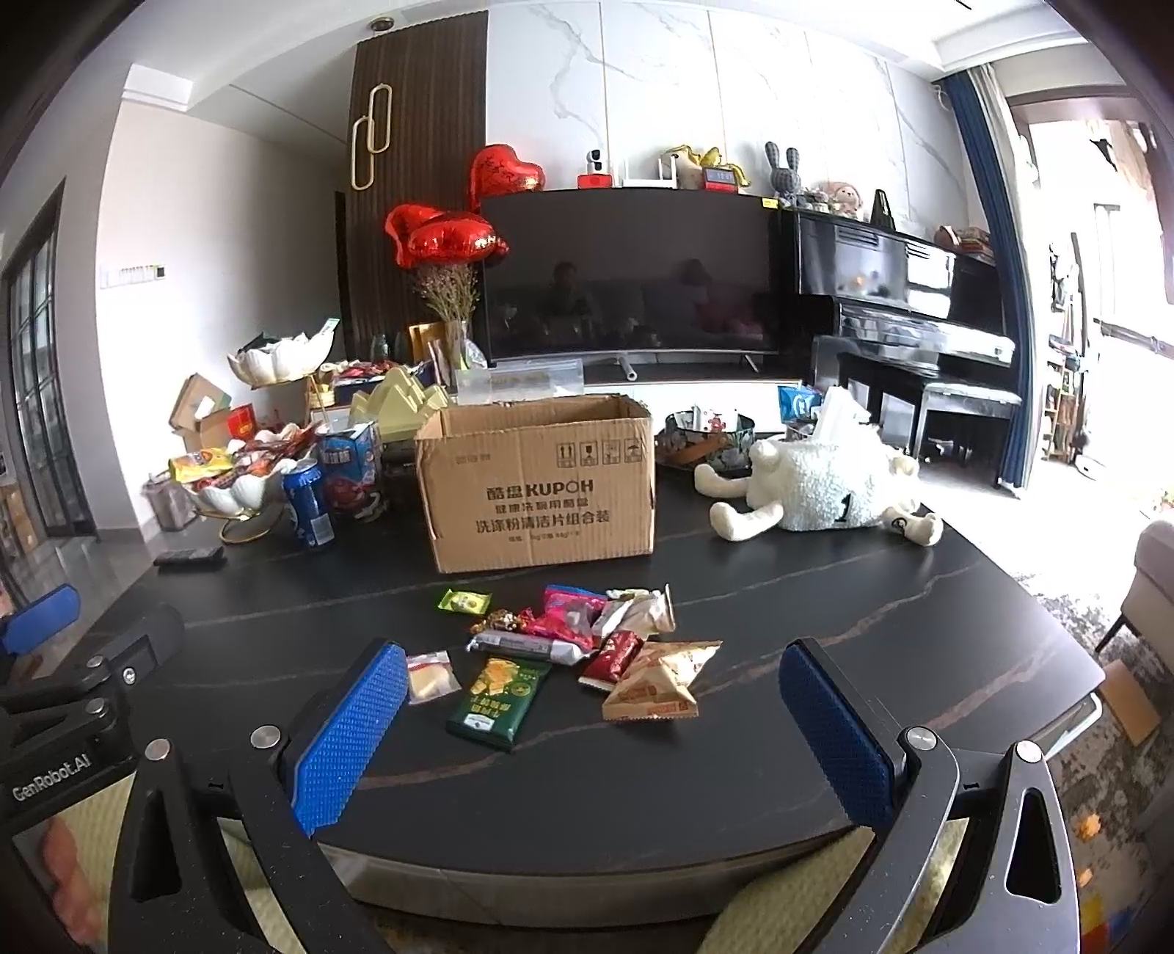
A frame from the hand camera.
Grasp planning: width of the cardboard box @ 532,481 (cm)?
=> 22.7
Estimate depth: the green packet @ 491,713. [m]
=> 0.286
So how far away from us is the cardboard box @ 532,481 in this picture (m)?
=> 0.424
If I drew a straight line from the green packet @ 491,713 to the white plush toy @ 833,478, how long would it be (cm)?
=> 43.9
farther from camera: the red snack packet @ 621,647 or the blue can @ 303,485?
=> blue can
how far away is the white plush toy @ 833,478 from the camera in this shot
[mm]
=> 478
